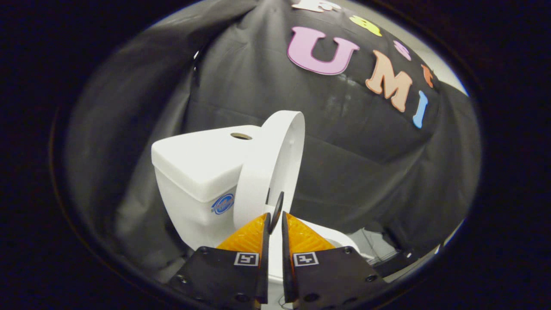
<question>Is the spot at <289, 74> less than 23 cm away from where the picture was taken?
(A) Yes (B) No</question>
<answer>B</answer>
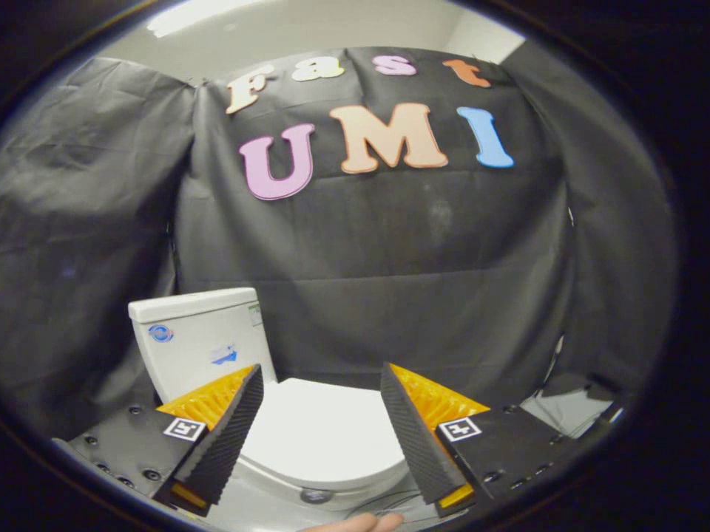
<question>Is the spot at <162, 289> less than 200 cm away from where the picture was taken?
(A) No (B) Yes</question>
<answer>B</answer>
